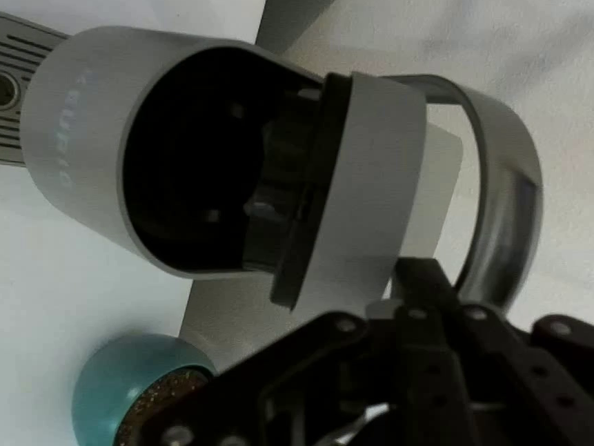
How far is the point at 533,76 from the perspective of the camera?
0.611 m

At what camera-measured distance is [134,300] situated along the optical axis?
58.0 cm

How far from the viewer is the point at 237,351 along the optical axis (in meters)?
0.893

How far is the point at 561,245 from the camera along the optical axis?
1.989 ft

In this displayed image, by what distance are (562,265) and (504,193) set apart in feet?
1.674

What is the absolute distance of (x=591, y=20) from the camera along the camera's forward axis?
0.568 meters

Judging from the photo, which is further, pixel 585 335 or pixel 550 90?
pixel 550 90

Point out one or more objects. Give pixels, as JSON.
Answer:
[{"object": "curved grey handle", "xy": [510, 190]}]

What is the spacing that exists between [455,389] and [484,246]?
91 millimetres

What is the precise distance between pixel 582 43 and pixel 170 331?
60.2cm

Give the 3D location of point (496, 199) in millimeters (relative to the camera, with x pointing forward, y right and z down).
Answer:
(170, 68, -8)

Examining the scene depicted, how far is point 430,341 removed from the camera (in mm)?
109

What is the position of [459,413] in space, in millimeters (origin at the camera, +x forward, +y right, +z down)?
(81, 27, 32)

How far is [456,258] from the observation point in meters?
0.691

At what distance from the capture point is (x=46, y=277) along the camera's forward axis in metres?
0.492

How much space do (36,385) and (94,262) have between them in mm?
135

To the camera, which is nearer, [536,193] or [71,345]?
[536,193]

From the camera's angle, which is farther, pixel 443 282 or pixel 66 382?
pixel 66 382
